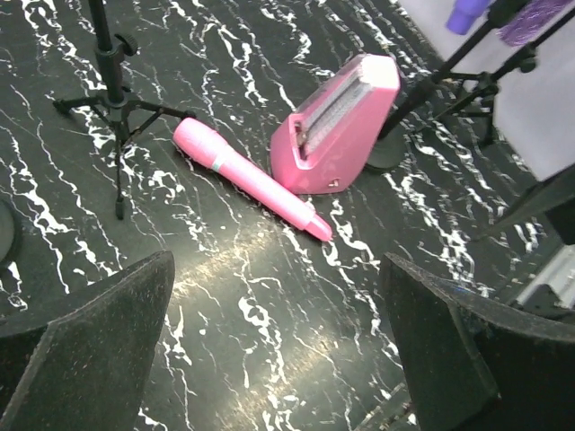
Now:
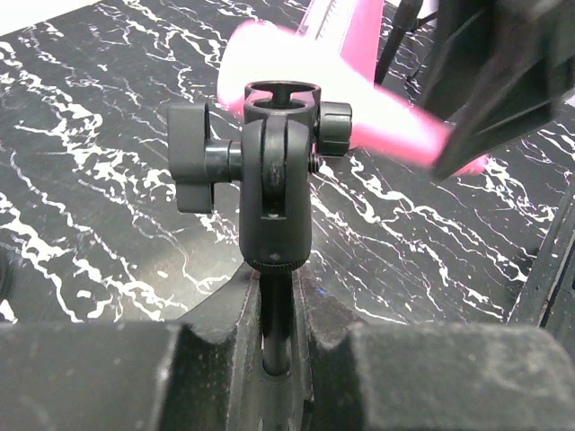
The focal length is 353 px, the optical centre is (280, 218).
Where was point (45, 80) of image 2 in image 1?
[80, 51]
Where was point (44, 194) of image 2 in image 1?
[61, 171]
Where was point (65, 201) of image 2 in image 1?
[77, 182]
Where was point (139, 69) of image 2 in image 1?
[170, 60]
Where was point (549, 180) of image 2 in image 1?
[497, 263]
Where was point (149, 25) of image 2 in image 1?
[190, 11]
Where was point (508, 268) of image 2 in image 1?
hidden
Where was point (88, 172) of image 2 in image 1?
[102, 159]
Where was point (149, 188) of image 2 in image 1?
[152, 187]
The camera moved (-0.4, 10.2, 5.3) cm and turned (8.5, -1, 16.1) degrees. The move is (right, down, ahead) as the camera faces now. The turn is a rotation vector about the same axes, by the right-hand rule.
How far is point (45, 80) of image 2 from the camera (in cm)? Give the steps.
In image 1: (80, 51)
Lens distortion: small
With the camera's turn undone = (80, 51) rotated by (-8.5, 1, -16.1) degrees = (67, 168)
Shift in y = 168 − 80 = 88 px
Pixels from centre = 168 − 218 = -50 px
Depth = (focal length × move down − pixels from centre × move ahead) / shift = (353 × 10.2 − (-50) × 5.3) / 88 = (3600.6 − (-265)) / 88 = 3865.6 / 88 = 43.9 cm
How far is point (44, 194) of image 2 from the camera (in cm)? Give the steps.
In image 1: (61, 171)
Lens distortion: small
With the camera's turn undone = (61, 171) rotated by (-8.5, 1, -16.1) degrees = (71, 284)
Shift in y = 284 − 194 = 90 px
Pixels from centre = 284 − 218 = 66 px
Depth = (focal length × move down − pixels from centre × move ahead) / shift = (353 × 10.2 − 66 × 5.3) / 90 = (3600.6 − 349.8) / 90 = 3250.8 / 90 = 36.1 cm
